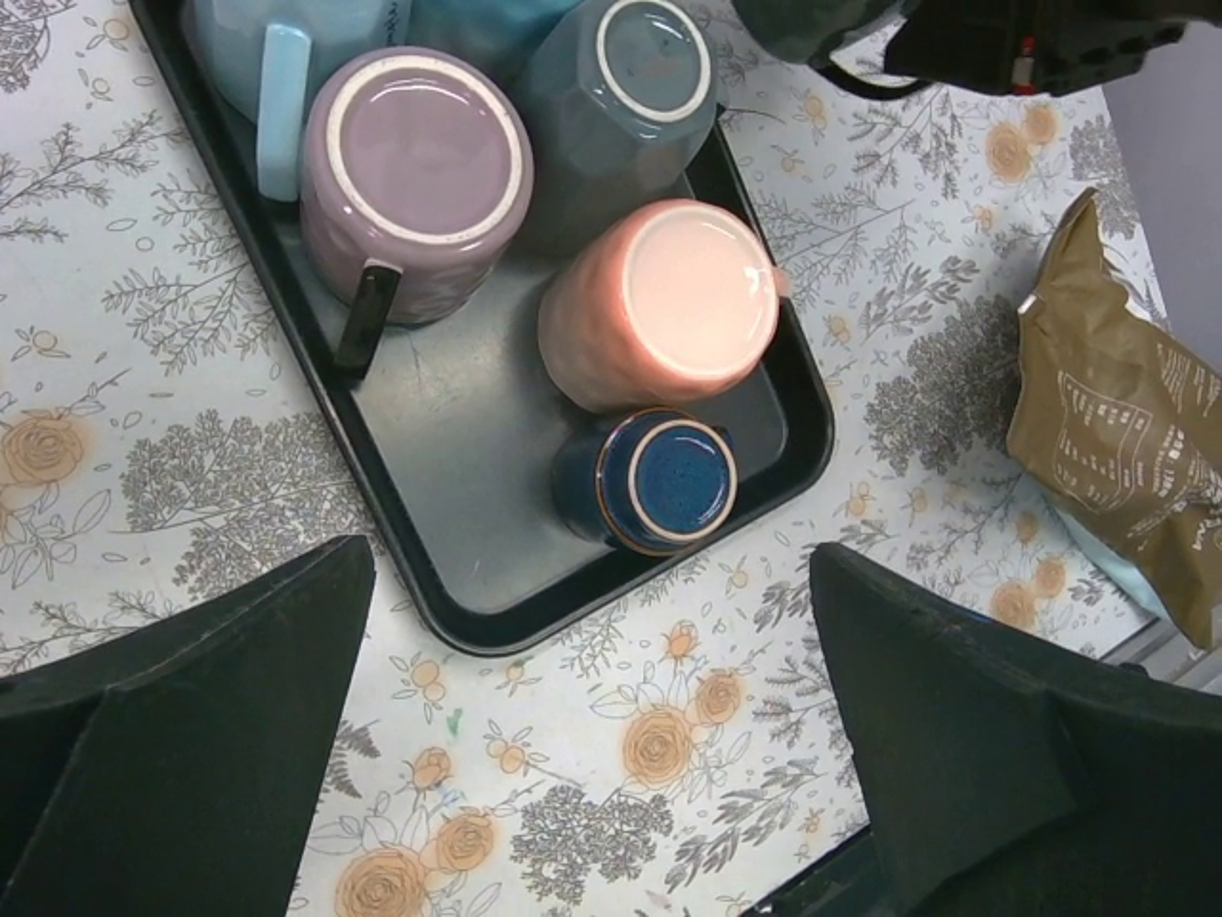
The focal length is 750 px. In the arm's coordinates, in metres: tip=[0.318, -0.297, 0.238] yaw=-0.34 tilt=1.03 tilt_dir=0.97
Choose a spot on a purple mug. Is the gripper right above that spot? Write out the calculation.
Purple mug: at (417, 167)
Where the gripper would land: (415, 544)
Error right in the picture ≈ -0.017 m
Error up in the picture ≈ 0.136 m
Picture right, in the arm's axes = (cos(yaw), sin(yaw)) = (cos(-0.34), sin(-0.34)) = (0.943, -0.333)
Picture up, in the arm's axes = (-sin(yaw), cos(yaw)) = (0.333, 0.943)
Move = error right × picture right + error up × picture up = -0.017 × (0.943, -0.333) + 0.136 × (0.333, 0.943) = (0.029, 0.134) m
Goal = tip + move = (0.318, -0.297) + (0.029, 0.134) = (0.347, -0.163) m
Length of the move = √(0.029² + 0.134²) = 0.137 m
Lined up (within 0.02 m)? 0.137 ≥ 0.02, so no
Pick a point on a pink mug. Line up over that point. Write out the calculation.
Pink mug: at (659, 316)
Where the gripper would land: (415, 544)
Error right in the picture ≈ 0.078 m
Error up in the picture ≈ 0.091 m
Picture right, in the arm's axes = (cos(yaw), sin(yaw)) = (cos(-0.34), sin(-0.34)) = (0.943, -0.333)
Picture up, in the arm's axes = (-sin(yaw), cos(yaw)) = (0.333, 0.943)
Move = error right × picture right + error up × picture up = 0.078 × (0.943, -0.333) + 0.091 × (0.333, 0.943) = (0.104, 0.060) m
Goal = tip + move = (0.318, -0.297) + (0.104, 0.060) = (0.422, -0.237) m
Length of the move = √(0.104² + 0.060²) = 0.120 m
Lined up before the move (within 0.02 m)? 0.120 ≥ 0.02, so no
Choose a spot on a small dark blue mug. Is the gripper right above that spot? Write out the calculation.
Small dark blue mug: at (646, 482)
Where the gripper would land: (415, 544)
Error right in the picture ≈ 0.080 m
Error up in the picture ≈ 0.026 m
Picture right, in the arm's axes = (cos(yaw), sin(yaw)) = (cos(-0.34), sin(-0.34)) = (0.943, -0.333)
Picture up, in the arm's axes = (-sin(yaw), cos(yaw)) = (0.333, 0.943)
Move = error right × picture right + error up × picture up = 0.080 × (0.943, -0.333) + 0.026 × (0.333, 0.943) = (0.084, -0.002) m
Goal = tip + move = (0.318, -0.297) + (0.084, -0.002) = (0.402, -0.299) m
Length of the move = √(0.084² + (-0.002)²) = 0.084 m
Lined up (within 0.02 m)? 0.084 ≥ 0.02, so no
